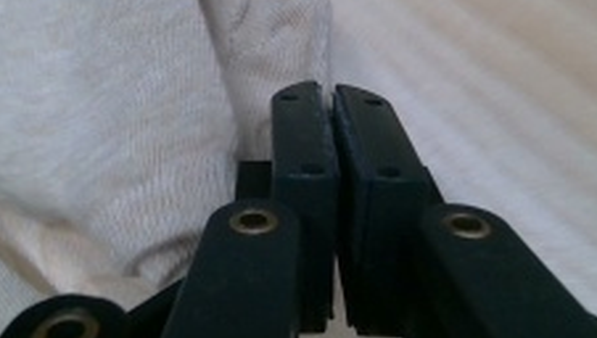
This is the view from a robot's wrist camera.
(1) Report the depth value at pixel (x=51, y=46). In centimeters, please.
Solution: The camera is 12.0 cm from pixel (x=51, y=46).
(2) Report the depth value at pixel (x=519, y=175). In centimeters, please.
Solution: The camera is 13.3 cm from pixel (x=519, y=175).
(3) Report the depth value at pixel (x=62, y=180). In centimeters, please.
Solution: The camera is 10.6 cm from pixel (x=62, y=180).
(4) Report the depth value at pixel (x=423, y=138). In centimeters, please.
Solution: The camera is 13.6 cm from pixel (x=423, y=138).
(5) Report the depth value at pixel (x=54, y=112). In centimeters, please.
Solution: The camera is 11.0 cm from pixel (x=54, y=112).
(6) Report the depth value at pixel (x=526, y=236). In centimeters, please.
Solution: The camera is 12.8 cm from pixel (x=526, y=236).
